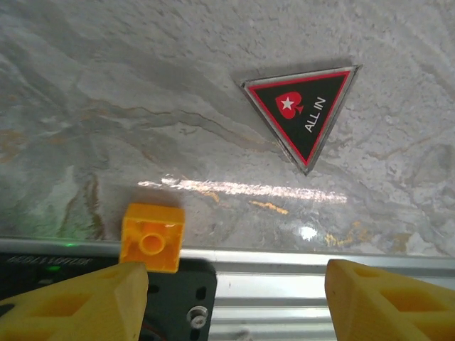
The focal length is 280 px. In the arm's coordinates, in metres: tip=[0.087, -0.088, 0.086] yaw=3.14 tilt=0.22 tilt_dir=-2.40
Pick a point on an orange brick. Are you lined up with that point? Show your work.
Orange brick: pixel (152, 236)
Spot straight below the gripper: (212, 189)
Offset right in the picture ~ -0.036 m
Offset up in the picture ~ -0.018 m
Picture right, in the arm's axes = (cos(yaw), sin(yaw)) = (cos(3.14), sin(3.14)) = (-1.000, 0.002)
Picture up, in the arm's axes = (-sin(yaw), cos(yaw)) = (-0.002, -1.000)
Move = offset right * picture right + offset up * picture up = -0.036 * (-1.000, 0.002) + (-0.018) * (-0.002, -1.000) = (0.036, 0.018) m
New position = tip + move = (0.087, -0.088) + (0.036, 0.018) = (0.123, -0.070) m
Distance to move = sqrt(0.036**2 + 0.018**2) = 0.040 m
Lined up (within 0.02 m)? 0.040 >= 0.02, so no
